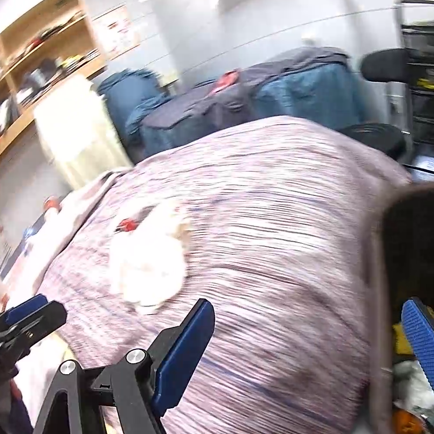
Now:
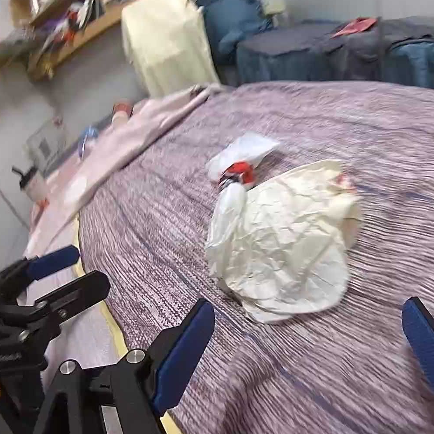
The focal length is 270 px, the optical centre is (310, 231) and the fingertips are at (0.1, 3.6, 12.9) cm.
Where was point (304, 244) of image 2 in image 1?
[159, 256]
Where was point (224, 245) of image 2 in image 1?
[118, 274]
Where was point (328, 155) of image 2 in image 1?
[176, 196]
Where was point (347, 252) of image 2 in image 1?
[186, 254]
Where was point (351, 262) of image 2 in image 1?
[192, 260]
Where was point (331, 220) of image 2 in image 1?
[173, 236]
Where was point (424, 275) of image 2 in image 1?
[218, 246]
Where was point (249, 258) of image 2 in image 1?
[132, 277]
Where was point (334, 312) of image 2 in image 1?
[181, 293]
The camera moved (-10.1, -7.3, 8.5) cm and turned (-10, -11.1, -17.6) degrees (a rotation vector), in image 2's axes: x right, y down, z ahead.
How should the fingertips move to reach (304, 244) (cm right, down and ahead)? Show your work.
Same point in image 1: (159, 256)
Lens distortion: too large to triangulate
Estimated depth ≈ 19.4 cm
Right of the camera = (x − centre x) × depth / focal length = (304 − 310) × 19.4 / 270 = -0.4 cm
Down from the camera = (y − centre y) × depth / focal length = (244 − 231) × 19.4 / 270 = 0.9 cm
Offset = (right, down, depth) − fingertips = (-0.4, 0.9, 19.4) − (0.1, 3.6, 12.9) = (-0.5, -2.7, 6.5) cm
Is that point where the fingertips would close? no
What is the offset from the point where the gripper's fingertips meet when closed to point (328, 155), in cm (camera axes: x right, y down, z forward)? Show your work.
Same point in image 1: (176, 196)
Lens distortion: too large to triangulate
Estimated depth ≈ 25.5 cm
Right of the camera ≈ 1.8 cm
Down from the camera ≈ -7.4 cm
Offset = (right, down, depth) − fingertips = (1.8, -7.4, 25.5) − (0.1, 3.6, 12.9) = (1.7, -11.0, 12.6) cm
Is that point where the fingertips would close? no
